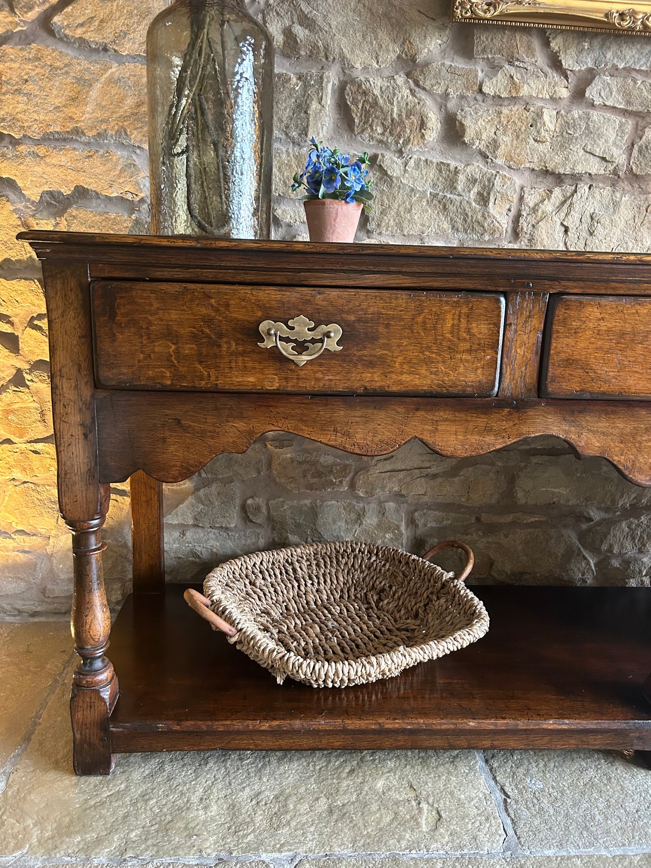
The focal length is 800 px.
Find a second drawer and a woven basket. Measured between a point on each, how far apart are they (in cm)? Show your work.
Second drawer: at (239, 361), depth ≈ 108.7 cm
Woven basket: at (341, 611), depth ≈ 148.0 cm
Gap in the image plane ≈ 45.0 cm
Depth gap = 148.0 − 108.7 = 39.3 cm
Distance = √(gap in the image plane² + depth gap²) = √(45.0² + 39.3²) = 59.7 cm
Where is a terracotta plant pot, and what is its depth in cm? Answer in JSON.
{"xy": [332, 220], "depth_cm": 122.4}
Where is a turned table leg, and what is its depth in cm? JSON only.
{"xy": [90, 650], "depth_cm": 116.6}
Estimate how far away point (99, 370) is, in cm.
108.4
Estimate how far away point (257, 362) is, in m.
1.089
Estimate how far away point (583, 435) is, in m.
1.142
